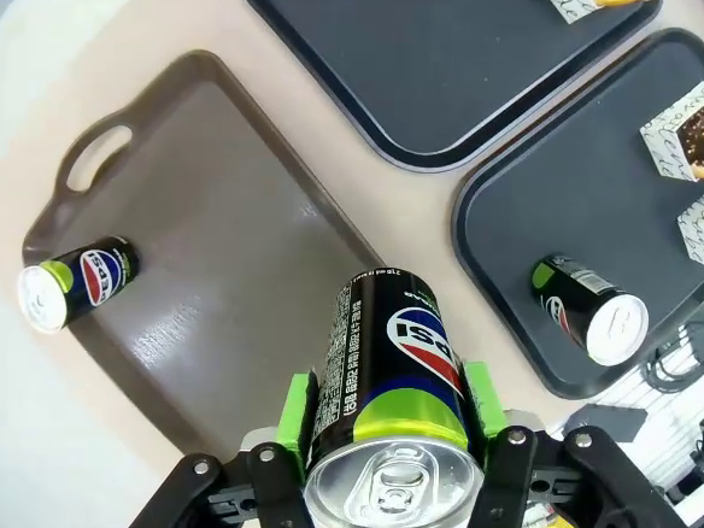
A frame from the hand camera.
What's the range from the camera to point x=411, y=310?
16.7 centimetres
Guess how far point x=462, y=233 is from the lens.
35.3 centimetres
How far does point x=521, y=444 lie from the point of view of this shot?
10.2 centimetres
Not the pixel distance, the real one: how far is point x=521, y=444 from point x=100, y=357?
40.6 centimetres
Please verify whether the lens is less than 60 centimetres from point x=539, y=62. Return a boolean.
true
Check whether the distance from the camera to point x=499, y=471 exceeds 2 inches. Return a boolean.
true
